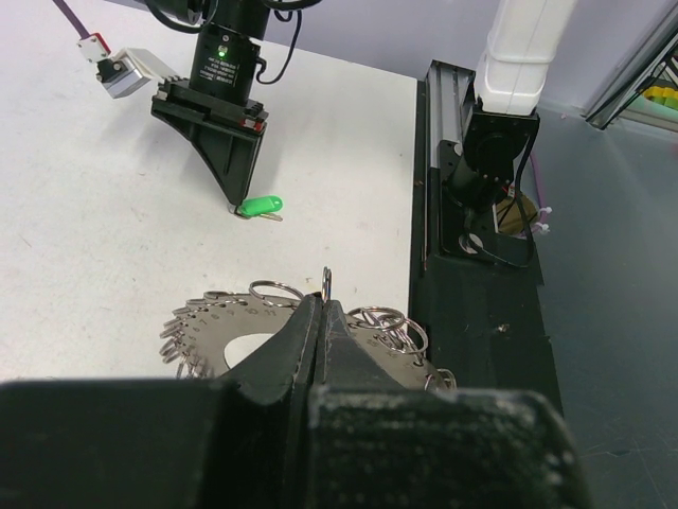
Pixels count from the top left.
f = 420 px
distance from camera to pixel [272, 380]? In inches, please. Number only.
3.1

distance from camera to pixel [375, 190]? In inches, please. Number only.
20.4

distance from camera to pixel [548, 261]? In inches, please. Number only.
19.9

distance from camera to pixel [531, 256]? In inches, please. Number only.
19.6

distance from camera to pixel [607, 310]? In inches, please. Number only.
18.9

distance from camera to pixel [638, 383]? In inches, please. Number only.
17.0

